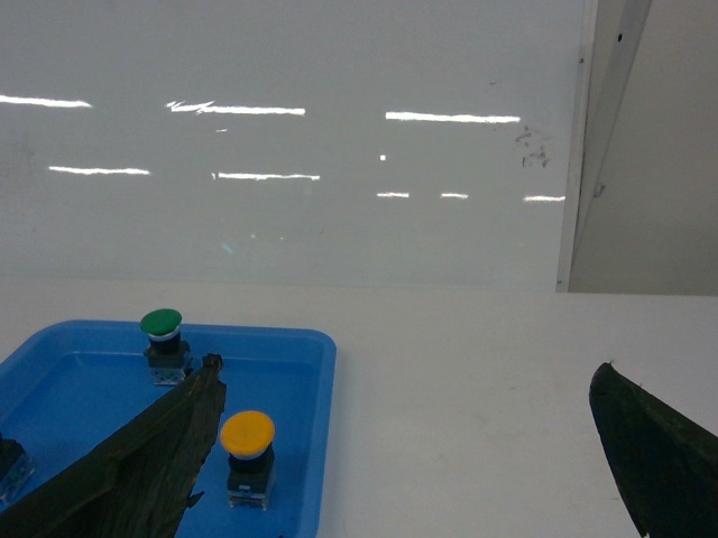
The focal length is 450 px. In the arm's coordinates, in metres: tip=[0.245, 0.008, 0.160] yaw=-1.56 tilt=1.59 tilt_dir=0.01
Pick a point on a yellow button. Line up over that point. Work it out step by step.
Yellow button: pixel (248, 432)
Where the gripper would land: below the image
Gap right in the image ≈ -0.090 m
Gap up in the image ≈ 0.152 m
Image right, in the arm's axes = (cos(yaw), sin(yaw)) = (cos(-1.56), sin(-1.56)) = (0.011, -1.000)
Image up, in the arm's axes = (-sin(yaw), cos(yaw)) = (1.000, 0.011)
Move = gap right × image right + gap up × image up = -0.090 × (0.011, -1.000) + 0.152 × (1.000, 0.011) = (0.151, 0.092) m
Target = tip + move = (0.245, 0.008) + (0.151, 0.092) = (0.396, 0.100) m
Length of the move = √(0.151² + 0.092²) = 0.177 m
Lined up already (within 0.02 m)? 0.177 ≥ 0.02, so no
